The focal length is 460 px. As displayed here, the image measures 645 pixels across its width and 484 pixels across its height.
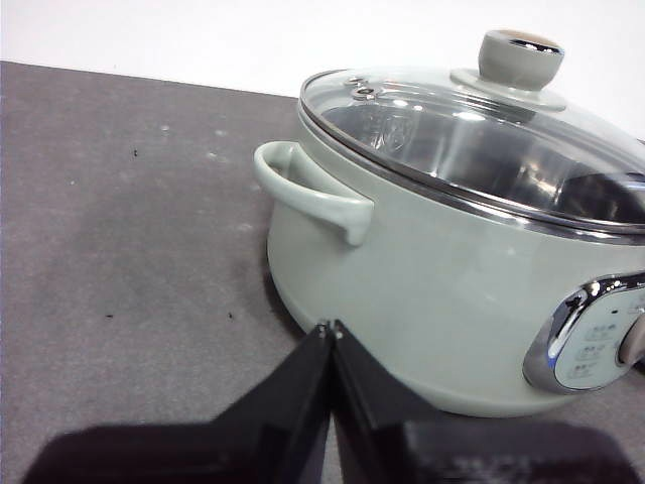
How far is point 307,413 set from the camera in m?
0.091

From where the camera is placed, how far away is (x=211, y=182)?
0.457m

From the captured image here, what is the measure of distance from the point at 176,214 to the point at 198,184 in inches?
2.49

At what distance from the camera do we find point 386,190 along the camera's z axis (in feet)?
0.675

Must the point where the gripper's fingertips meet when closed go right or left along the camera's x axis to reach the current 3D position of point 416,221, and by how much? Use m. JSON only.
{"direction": "right", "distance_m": 0.037}

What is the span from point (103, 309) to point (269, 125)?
40.2 cm

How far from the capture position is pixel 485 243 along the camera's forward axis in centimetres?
19.4

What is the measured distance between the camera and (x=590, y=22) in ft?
2.466

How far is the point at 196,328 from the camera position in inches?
11.43

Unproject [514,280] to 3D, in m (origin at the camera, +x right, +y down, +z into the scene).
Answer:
(0.080, 0.017, 0.199)

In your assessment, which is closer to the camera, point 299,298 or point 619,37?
point 299,298

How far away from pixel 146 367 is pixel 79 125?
365 millimetres

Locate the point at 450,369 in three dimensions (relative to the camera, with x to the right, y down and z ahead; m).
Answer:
(0.060, 0.063, 0.228)

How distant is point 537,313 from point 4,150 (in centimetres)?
47.3

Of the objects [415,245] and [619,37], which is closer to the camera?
[415,245]

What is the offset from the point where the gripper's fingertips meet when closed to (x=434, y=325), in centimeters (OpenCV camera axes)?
(4.9, 1.0, 9.5)

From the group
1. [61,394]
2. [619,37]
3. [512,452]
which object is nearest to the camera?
[512,452]

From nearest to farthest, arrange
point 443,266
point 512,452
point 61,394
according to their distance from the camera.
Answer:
point 512,452, point 443,266, point 61,394

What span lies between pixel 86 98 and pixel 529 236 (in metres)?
0.580

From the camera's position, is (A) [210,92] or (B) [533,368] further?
(A) [210,92]

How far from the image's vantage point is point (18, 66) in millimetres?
633

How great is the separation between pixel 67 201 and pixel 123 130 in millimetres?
169

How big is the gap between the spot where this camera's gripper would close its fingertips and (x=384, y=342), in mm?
116

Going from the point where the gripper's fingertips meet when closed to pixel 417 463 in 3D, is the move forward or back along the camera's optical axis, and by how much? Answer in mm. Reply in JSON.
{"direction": "back", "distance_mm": 71}

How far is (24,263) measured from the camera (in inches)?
12.17

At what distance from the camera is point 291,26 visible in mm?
723

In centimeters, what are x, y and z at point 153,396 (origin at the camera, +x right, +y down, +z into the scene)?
(-9.4, 8.2, 24.4)
